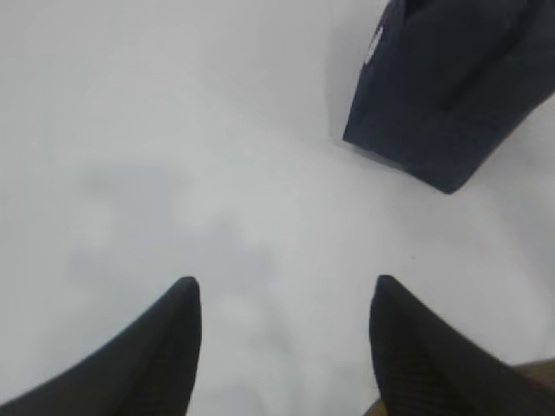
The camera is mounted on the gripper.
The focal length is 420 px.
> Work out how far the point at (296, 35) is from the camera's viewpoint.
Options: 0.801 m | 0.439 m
0.439 m
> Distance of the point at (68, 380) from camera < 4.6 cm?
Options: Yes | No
No
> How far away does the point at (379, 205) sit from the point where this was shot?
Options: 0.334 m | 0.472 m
0.334 m
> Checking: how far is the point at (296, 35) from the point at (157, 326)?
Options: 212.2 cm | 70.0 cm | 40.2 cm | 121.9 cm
40.2 cm
